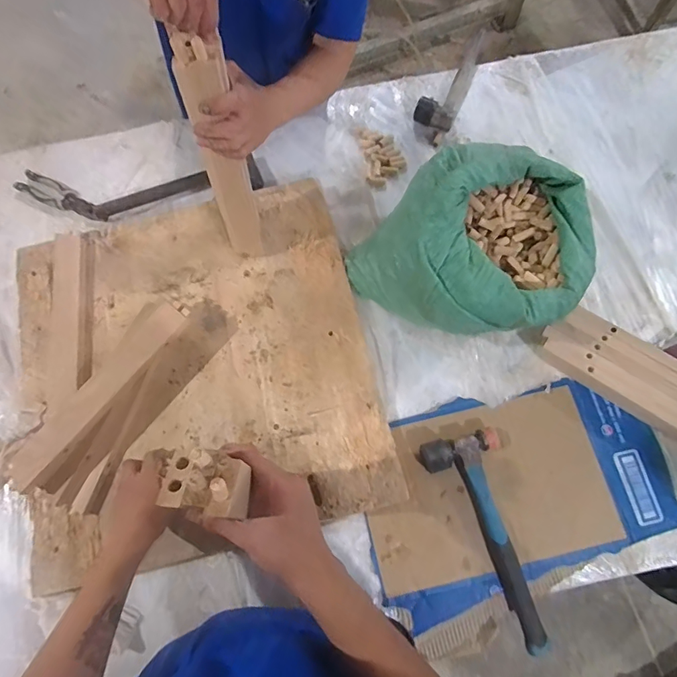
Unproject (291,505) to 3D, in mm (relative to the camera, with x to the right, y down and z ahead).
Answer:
(-46, 164, 432)

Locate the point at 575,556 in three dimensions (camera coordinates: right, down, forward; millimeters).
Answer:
(370, 340, 684)

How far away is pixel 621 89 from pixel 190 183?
3.061 feet

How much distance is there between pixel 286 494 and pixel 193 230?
563 mm

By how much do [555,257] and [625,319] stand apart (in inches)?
9.96

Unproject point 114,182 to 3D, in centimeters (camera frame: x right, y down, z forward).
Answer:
(-45.8, -31.8, 90.2)

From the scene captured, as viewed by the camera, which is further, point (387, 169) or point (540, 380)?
point (387, 169)

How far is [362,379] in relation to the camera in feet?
2.420

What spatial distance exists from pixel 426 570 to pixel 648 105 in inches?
40.82

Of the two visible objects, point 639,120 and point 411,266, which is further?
point 639,120

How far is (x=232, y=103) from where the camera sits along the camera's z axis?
1.726 ft

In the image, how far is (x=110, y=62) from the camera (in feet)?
6.367

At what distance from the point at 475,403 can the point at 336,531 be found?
1.027 feet

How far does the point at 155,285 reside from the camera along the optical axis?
31.21 inches

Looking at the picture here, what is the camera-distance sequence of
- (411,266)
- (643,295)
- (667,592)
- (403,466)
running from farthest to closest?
(667,592) > (643,295) > (403,466) > (411,266)

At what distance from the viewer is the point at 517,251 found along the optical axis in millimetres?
672

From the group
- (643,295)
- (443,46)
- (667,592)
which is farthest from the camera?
(443,46)

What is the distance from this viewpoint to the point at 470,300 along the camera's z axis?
0.597 metres

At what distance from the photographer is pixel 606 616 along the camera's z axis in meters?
1.314

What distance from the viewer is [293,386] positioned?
0.739 meters

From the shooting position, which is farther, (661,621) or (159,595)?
(661,621)

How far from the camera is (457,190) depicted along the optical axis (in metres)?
0.614

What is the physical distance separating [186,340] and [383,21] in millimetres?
1815
